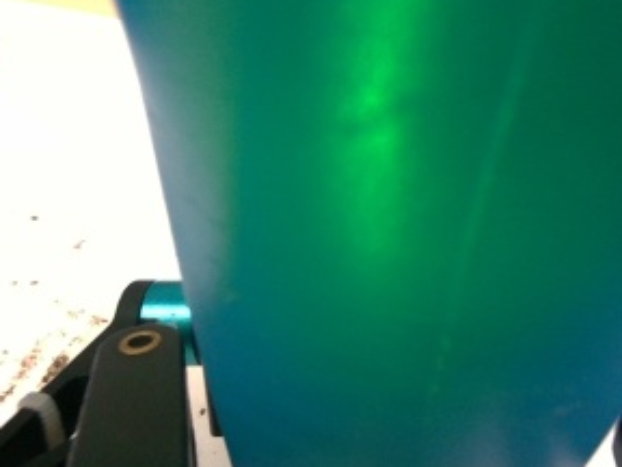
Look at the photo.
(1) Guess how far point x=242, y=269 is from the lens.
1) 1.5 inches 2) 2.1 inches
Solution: 2
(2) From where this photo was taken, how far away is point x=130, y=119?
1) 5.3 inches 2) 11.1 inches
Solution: 2
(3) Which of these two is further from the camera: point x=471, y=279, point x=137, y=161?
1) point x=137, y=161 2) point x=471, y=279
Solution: 1
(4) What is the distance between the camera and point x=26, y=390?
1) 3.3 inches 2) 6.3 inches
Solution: 2
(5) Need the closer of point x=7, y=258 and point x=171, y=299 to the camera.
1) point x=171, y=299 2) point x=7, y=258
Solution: 1
